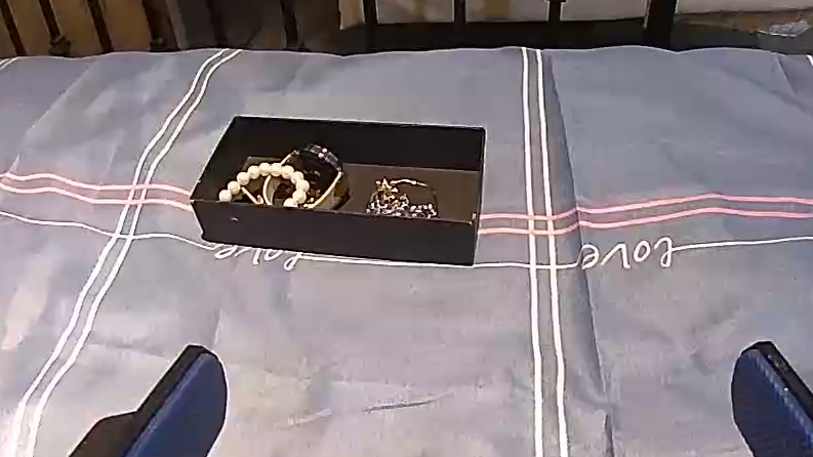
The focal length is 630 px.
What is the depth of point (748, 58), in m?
0.566
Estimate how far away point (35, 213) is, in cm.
42.6
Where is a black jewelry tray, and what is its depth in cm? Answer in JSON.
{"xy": [439, 155], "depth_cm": 47.8}
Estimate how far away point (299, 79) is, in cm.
55.7
